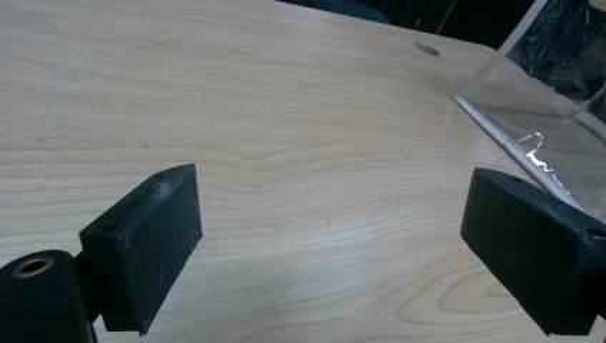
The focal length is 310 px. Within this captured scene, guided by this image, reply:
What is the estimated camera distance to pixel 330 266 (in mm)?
168

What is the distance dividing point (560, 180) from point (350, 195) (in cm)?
23.9

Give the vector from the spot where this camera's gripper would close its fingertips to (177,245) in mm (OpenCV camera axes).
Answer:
(-44, 13, -27)

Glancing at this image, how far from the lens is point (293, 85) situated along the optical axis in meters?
0.301

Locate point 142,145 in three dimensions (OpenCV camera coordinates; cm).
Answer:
(-10.1, -1.7, 19.3)

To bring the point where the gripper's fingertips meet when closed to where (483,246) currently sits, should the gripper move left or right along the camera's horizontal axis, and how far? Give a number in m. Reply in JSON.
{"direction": "right", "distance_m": 0.042}

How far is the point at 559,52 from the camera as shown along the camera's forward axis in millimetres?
321

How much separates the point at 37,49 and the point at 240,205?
0.205 metres

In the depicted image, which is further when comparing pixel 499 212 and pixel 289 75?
pixel 289 75

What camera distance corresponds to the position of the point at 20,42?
0.233 metres

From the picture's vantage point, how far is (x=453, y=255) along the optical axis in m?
0.199

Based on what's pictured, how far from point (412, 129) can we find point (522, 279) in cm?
24.6

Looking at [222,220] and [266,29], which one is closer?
[222,220]

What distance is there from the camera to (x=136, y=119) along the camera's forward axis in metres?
0.208

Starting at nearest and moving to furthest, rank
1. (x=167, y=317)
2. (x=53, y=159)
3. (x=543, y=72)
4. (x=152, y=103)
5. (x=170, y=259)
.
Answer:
(x=170, y=259)
(x=167, y=317)
(x=53, y=159)
(x=152, y=103)
(x=543, y=72)

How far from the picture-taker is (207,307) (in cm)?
13.6

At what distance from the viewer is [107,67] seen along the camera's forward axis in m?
0.240

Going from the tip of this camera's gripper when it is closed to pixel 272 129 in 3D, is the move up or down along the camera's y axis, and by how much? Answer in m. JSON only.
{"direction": "up", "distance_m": 0.041}

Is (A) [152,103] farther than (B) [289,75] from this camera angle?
No

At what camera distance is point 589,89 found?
34.2 centimetres

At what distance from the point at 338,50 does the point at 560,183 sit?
11.17 inches

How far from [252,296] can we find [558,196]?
300mm

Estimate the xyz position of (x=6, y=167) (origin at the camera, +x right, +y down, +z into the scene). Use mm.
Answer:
(-152, -2, 157)

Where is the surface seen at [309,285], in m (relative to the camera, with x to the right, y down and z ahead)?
(0.003, 0.057, 0.157)

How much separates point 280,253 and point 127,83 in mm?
177

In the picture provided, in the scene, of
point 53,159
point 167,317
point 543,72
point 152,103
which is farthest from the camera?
point 543,72

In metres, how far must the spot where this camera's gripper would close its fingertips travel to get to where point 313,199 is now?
0.087
